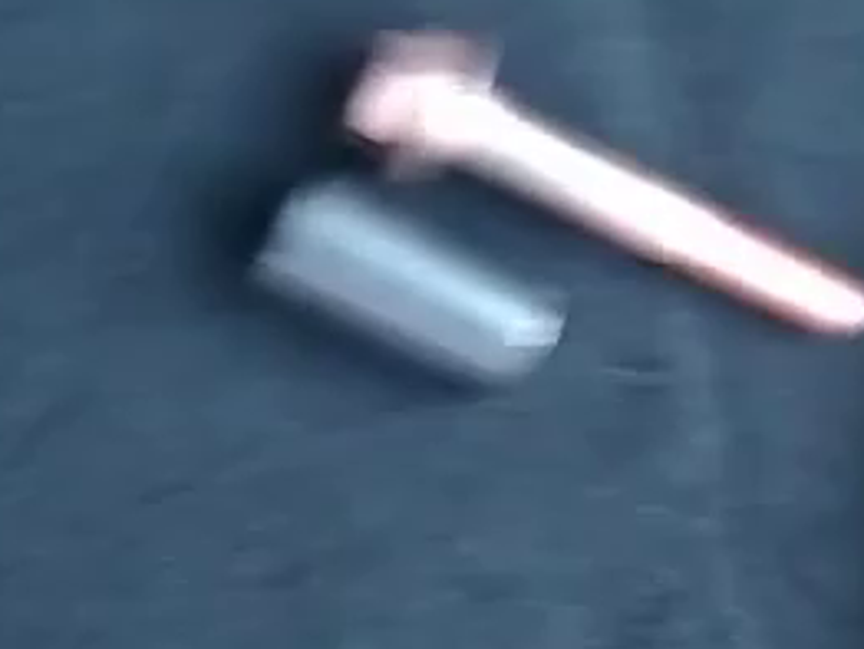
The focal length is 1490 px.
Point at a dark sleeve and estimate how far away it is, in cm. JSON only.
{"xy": [410, 278], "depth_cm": 19.5}
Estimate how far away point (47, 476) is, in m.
0.21
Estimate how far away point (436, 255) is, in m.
0.20
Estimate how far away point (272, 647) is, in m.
0.22
